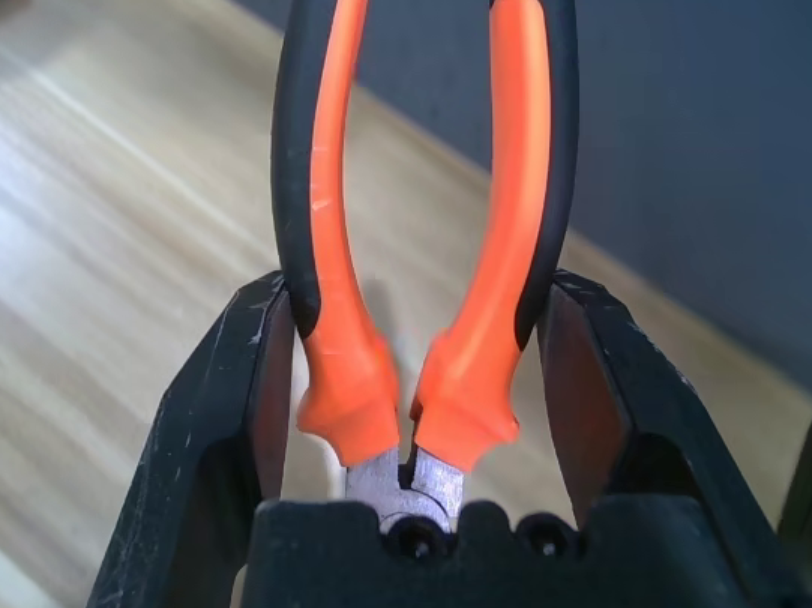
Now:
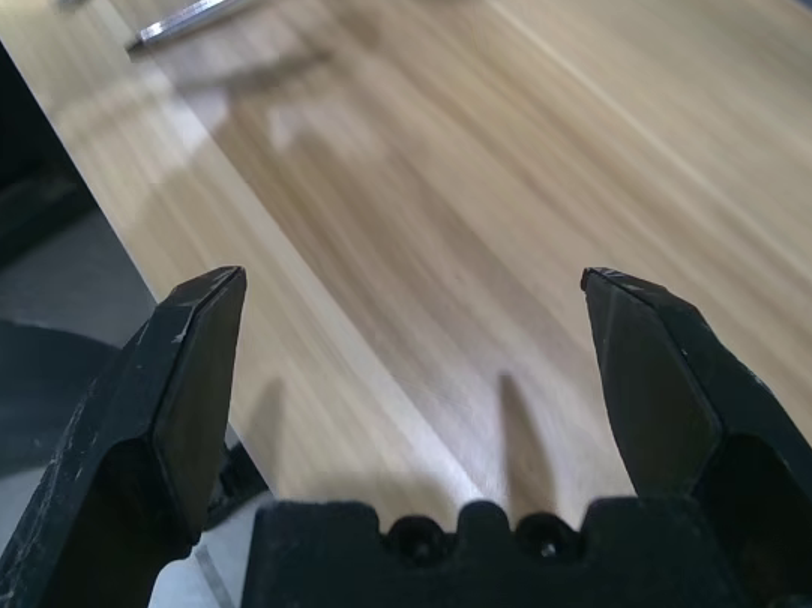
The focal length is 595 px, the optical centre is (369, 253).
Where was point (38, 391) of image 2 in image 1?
out of view
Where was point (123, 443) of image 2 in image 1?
on the gripper
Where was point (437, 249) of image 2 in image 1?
out of view
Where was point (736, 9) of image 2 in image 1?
[262, 66]
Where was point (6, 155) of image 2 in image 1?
out of view
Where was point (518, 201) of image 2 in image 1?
[61, 274]
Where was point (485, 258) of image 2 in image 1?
[27, 338]
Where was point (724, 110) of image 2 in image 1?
[251, 158]
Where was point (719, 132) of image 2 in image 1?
[247, 179]
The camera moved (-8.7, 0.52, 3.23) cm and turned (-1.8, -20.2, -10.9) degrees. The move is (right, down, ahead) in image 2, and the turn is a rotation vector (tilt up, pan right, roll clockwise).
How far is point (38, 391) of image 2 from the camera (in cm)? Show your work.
In image 1: out of view, so can't triangulate
Depth by eye ≈ 32.1 cm
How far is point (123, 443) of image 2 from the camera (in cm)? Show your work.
In image 1: it moves with the camera, so can't triangulate
Depth by eye ≈ 7.6 cm
